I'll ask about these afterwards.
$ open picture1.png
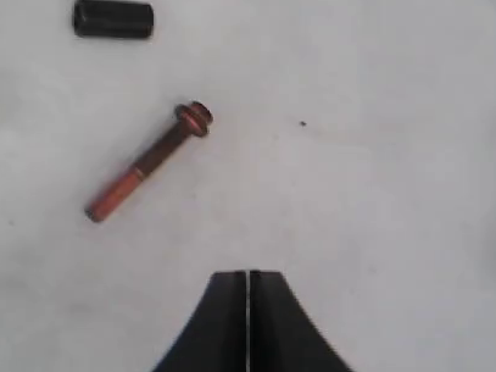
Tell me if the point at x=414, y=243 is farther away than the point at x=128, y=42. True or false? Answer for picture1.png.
True
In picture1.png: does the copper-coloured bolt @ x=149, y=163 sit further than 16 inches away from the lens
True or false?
False
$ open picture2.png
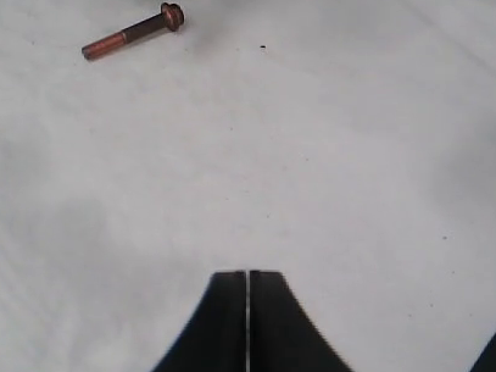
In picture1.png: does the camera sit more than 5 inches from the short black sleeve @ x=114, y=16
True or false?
True
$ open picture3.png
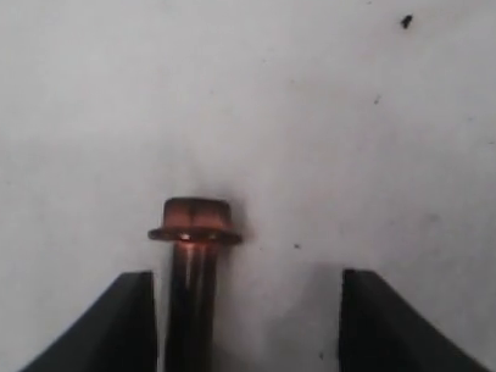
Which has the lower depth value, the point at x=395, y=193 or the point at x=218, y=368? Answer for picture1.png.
The point at x=218, y=368
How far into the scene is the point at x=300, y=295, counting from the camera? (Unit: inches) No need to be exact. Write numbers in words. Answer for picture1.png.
Thirteen inches
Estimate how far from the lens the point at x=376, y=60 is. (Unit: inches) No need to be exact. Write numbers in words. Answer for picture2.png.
Nineteen inches
